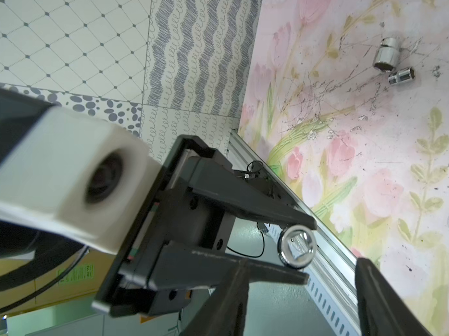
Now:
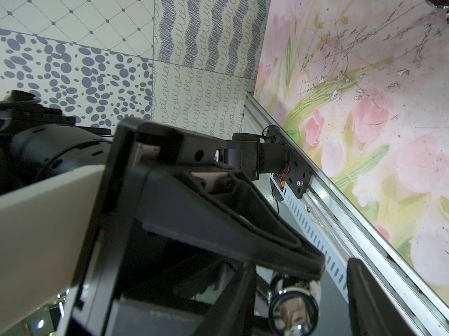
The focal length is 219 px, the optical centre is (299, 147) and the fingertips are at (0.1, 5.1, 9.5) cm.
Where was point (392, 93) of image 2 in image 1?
[356, 134]
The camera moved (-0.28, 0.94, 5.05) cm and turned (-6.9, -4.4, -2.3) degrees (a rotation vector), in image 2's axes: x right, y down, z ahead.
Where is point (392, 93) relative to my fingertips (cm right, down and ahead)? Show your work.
In image 1: (356, 134)
Lens distortion: small
Without the rotation = (356, 134) rotated by (6.9, 4.4, 2.3) degrees = (376, 109)
Parallax in x = 376 - 392 = -16 px
Pixels from centre = 376 - 299 = 77 px
Depth = (focal length * move right - pixels from centre * move ahead) / parallax = (219 * (-0.28) - 77 * 5.05) / (-16) = (-61.32 - 388.85) / (-16) = -450.17 / (-16) = 28.1 cm
Right of the camera ≈ 11.9 cm
Down from the camera ≈ -6.5 cm
Offset = (right, down, depth) - fingertips = (11.9, -6.5, 28.1) - (0.1, 5.1, 9.5) = (11.8, -11.6, 18.6) cm
Between the fingers? no
